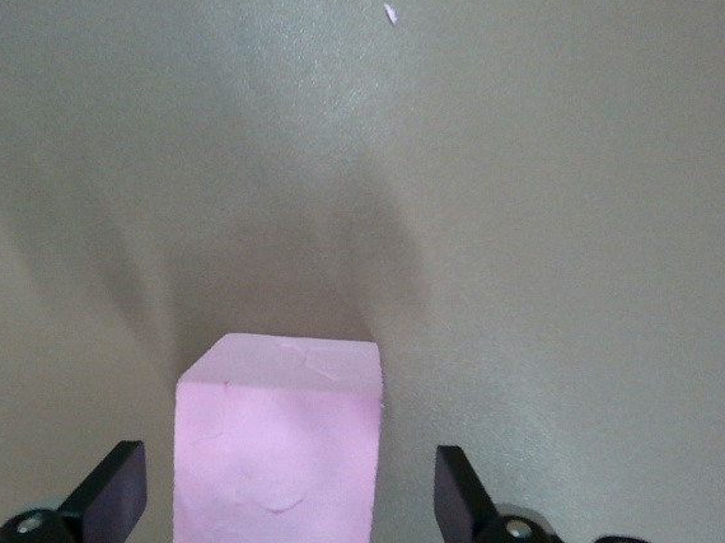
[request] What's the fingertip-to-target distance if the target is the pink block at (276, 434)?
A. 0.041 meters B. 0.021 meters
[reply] B
